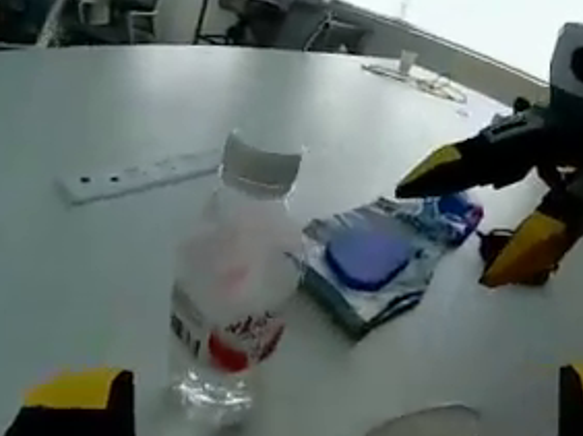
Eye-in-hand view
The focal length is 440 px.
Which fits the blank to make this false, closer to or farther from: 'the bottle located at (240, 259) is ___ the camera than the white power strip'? farther from
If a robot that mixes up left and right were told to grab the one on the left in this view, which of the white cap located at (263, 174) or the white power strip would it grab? the white cap
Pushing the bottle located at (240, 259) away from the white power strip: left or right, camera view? right
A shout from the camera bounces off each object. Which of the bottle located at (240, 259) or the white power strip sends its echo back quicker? the bottle
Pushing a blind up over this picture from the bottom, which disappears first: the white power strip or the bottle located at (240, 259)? the bottle
